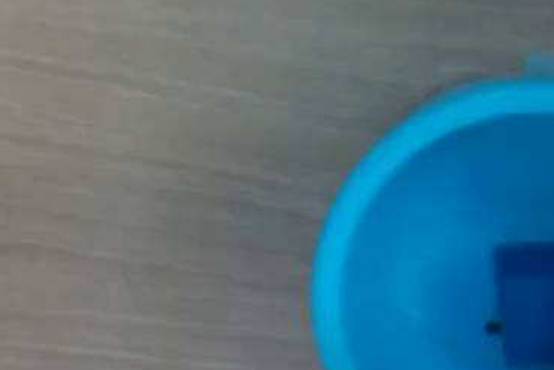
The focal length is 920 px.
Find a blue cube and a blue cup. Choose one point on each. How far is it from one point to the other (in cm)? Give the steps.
Blue cube: at (550, 305), depth ≈ 24.8 cm
Blue cup: at (515, 161), depth ≈ 26.8 cm
Gap across the image ≈ 3.7 cm
Depth gap = 26.8 - 24.8 = 2.0 cm
Total distance = √(gap across the image² + depth gap²) = √(3.7² + 2.0²) = 4.2 cm
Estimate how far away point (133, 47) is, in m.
0.280
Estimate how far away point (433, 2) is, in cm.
27.0
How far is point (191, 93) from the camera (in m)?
0.281
